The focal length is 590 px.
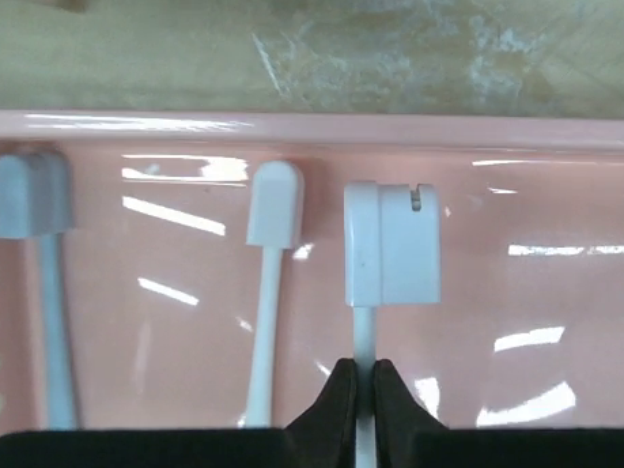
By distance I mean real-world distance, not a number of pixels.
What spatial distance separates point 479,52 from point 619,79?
4.5cm

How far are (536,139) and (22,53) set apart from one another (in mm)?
179

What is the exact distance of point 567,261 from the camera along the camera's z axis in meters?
0.186

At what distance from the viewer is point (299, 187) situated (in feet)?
0.596

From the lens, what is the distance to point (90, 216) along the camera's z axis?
21.3cm

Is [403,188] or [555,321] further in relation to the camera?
[555,321]

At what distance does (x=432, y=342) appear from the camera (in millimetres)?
199

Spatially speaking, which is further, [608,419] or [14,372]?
[14,372]

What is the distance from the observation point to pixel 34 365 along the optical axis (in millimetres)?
225

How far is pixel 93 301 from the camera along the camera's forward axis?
0.218 metres

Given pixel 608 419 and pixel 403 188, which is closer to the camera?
pixel 403 188

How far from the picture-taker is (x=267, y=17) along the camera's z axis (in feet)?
0.632

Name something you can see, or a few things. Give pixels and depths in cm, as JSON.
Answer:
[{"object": "square white cap", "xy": [392, 242], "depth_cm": 12.6}]

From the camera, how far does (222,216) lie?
20.4 cm

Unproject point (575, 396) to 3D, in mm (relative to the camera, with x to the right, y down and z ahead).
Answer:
(90, 56, 194)

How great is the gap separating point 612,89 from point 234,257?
0.445 feet

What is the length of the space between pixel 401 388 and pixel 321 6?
12.8 cm

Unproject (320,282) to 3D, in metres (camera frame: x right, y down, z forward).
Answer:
(0.003, 0.016, 0.202)
